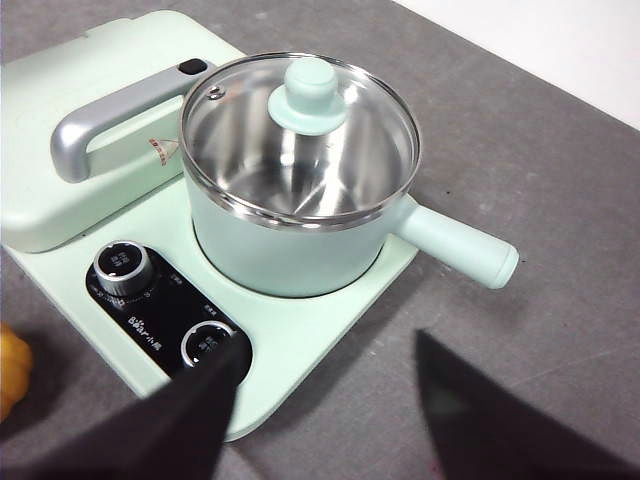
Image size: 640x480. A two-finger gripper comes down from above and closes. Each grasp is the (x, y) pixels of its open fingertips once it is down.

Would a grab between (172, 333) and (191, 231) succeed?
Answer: No

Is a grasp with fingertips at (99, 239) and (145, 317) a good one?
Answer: Yes

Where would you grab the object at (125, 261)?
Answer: [[100, 244], [155, 304]]

